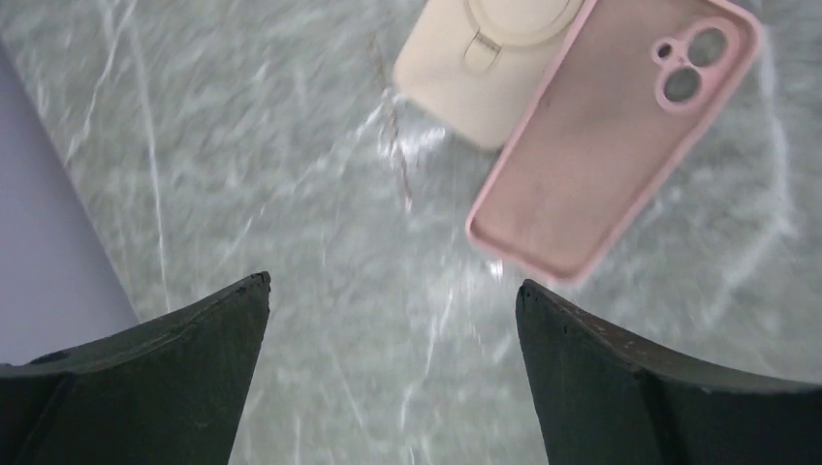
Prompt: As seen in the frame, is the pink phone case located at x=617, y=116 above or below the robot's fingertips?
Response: The pink phone case located at x=617, y=116 appears above the robot's fingertips in the frame.

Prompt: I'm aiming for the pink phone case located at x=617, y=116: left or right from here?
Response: Hmm, right.

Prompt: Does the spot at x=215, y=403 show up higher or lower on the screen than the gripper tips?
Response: The spot at x=215, y=403 is lower in the 2D image.

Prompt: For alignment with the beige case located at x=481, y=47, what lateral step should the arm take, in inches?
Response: From here, 1.6 inches to the right.

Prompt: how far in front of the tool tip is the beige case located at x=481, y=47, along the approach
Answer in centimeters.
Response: Something like 13.1 centimeters.

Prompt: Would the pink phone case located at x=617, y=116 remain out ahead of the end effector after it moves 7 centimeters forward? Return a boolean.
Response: true

